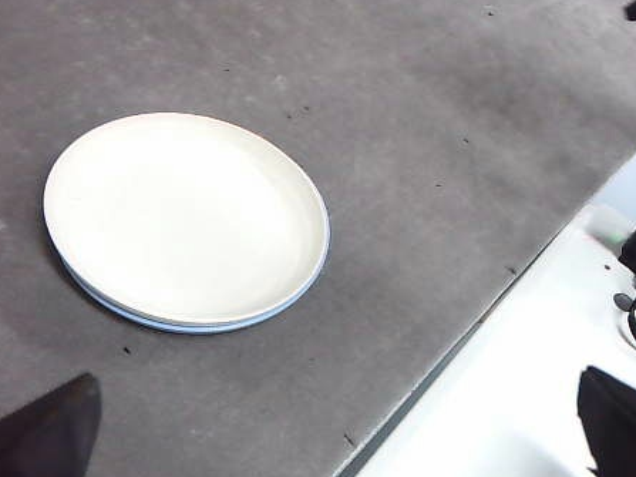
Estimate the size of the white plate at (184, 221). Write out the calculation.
Physical span ≈ 20.7 cm
Edges: (46, 222), (327, 222)
Apparent span = 327 - 46 = 281 px
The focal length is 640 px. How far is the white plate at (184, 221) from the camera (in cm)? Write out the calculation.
Depth = focal length * physical span / apparent span = 640 * 20.7 / 281 = 47.1 cm
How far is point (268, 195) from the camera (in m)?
0.532
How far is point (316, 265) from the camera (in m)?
0.491
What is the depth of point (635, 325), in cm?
54.4
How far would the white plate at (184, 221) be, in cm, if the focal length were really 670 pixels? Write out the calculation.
Depth = focal length * physical span / apparent span = 670 * 20.7 / 281 = 49.4 cm
